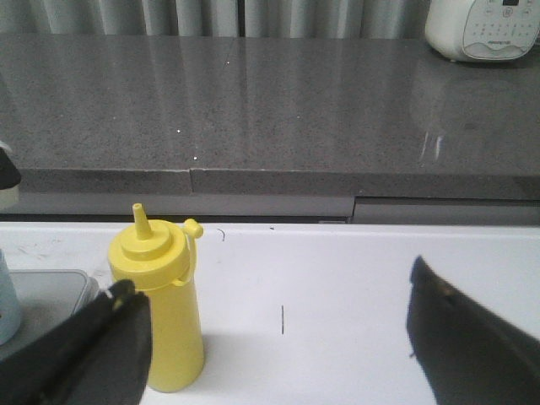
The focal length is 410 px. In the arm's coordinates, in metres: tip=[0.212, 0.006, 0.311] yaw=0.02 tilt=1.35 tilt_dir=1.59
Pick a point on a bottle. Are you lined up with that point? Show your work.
Bottle: at (153, 253)
Going straight down, the gripper lands: below the picture
Gap right in the picture ≈ -0.092 m
Gap up in the picture ≈ 0.151 m
Picture right, in the arm's axes = (cos(yaw), sin(yaw)) = (cos(0.02), sin(0.02)) = (1.000, 0.020)
Picture up, in the arm's axes = (-sin(yaw), cos(yaw)) = (-0.020, 1.000)
Move = gap right × picture right + gap up × picture up = -0.092 × (1.000, 0.020) + 0.151 × (-0.020, 1.000) = (-0.095, 0.149) m
New position = tip + move = (0.212, 0.006) + (-0.095, 0.149) = (0.117, 0.155) m
Distance to move = √((-0.095)² + 0.149²) = 0.177 m
Lined up (within 0.02 m)? 0.177 ≥ 0.02, so no
